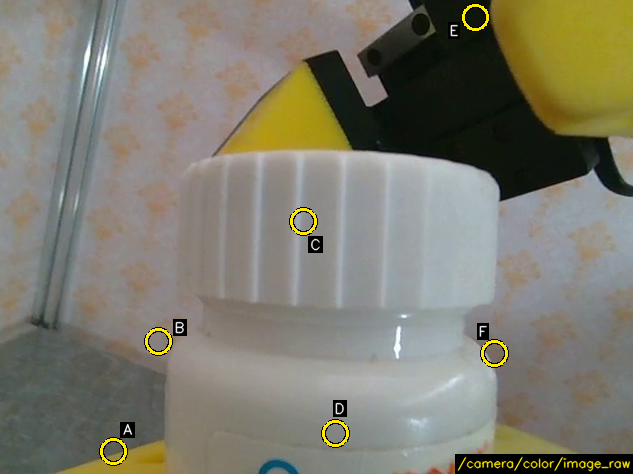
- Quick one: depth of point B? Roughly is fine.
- 724 mm
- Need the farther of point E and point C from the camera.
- point E
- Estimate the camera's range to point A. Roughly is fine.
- 486 mm
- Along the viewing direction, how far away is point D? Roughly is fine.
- 45 mm
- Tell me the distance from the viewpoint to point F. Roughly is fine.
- 646 mm
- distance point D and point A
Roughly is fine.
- 529 mm
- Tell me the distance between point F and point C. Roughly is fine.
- 664 mm
